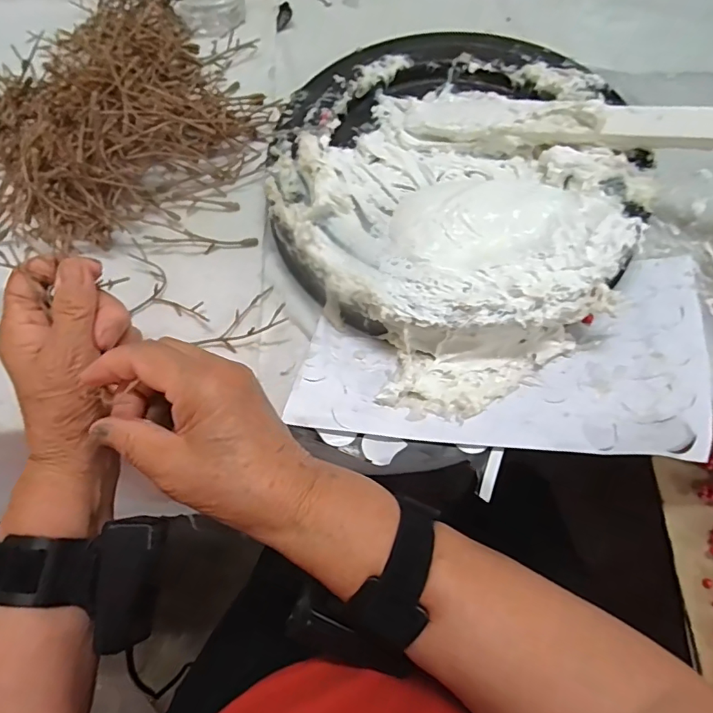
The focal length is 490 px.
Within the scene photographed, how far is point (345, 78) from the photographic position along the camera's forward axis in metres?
0.403

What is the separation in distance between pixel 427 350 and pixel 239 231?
0.180m

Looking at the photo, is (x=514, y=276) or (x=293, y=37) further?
(x=293, y=37)

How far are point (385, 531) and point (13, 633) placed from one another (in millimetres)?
202

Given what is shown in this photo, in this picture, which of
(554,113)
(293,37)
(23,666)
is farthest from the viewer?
(293,37)

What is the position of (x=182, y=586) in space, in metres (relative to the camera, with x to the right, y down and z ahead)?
(-0.324, 0.429, 0.921)

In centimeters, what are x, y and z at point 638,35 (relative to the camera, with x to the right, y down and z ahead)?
(28.4, -32.3, 49.8)

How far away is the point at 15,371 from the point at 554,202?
35.6 centimetres

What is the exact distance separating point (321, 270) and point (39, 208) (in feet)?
0.781

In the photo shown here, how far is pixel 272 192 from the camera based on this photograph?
0.352 m

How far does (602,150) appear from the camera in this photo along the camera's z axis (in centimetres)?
35.1

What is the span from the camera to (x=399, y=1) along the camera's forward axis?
1.676ft

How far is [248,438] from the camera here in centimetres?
23.5

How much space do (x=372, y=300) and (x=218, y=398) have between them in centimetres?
12.1

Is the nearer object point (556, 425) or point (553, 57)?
point (556, 425)

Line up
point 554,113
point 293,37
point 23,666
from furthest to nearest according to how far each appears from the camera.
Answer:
1. point 293,37
2. point 554,113
3. point 23,666

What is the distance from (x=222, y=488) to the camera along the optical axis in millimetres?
228

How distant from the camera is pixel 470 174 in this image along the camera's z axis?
0.375 meters

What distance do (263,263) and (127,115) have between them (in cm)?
15.3

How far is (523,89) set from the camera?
402 mm

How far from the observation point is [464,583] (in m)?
0.232

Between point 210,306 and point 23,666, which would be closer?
point 23,666

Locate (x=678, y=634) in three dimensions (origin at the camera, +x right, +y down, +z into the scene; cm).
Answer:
(30.3, 26.2, 46.5)
